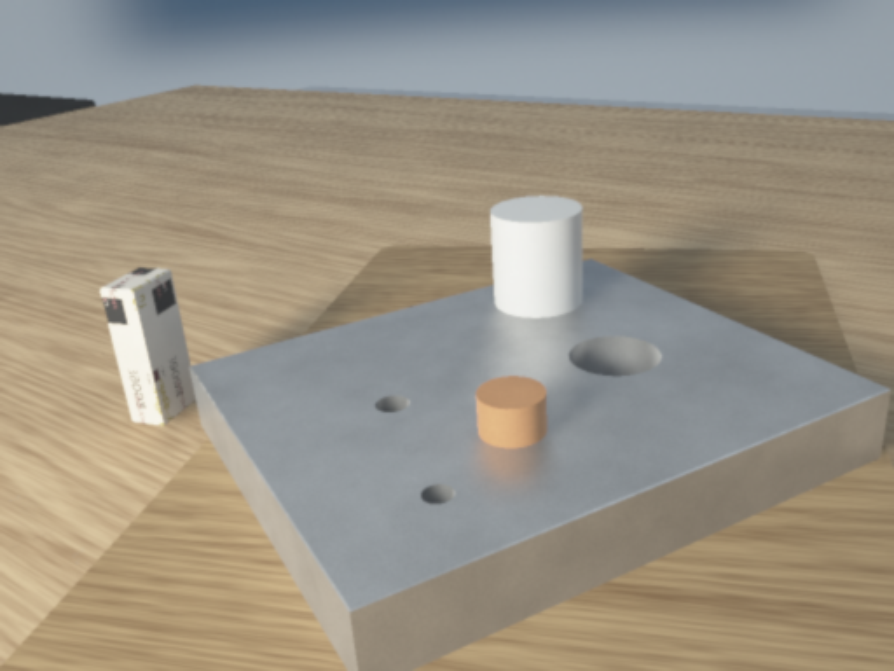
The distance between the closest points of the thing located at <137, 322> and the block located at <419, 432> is 1.6 cm.
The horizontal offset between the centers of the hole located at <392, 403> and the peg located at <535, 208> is 10.5 cm.
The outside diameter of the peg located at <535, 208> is 3.8 cm.
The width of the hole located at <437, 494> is 1.0 cm.
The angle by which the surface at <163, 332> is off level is 90 deg.
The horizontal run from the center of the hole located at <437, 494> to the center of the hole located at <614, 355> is 10.8 cm.
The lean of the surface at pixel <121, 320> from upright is 0 deg.
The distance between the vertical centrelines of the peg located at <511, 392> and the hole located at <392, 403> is 4.7 cm.
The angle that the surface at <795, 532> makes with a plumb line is 90 deg.
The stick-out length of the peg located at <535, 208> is 4.2 cm.
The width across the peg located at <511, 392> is 2.3 cm.
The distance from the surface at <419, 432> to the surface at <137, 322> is 13.1 cm.
